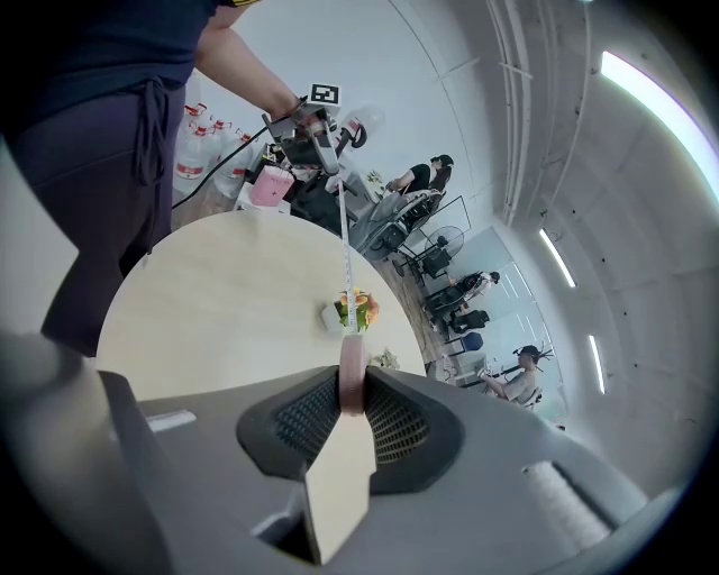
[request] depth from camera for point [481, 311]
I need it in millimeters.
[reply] roughly 3133 mm
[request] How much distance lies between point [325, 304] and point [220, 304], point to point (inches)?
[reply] roughly 10.3 in
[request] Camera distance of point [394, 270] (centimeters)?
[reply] roughly 320.0 cm
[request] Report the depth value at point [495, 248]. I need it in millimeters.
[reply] roughly 3408 mm
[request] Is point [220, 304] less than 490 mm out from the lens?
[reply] yep
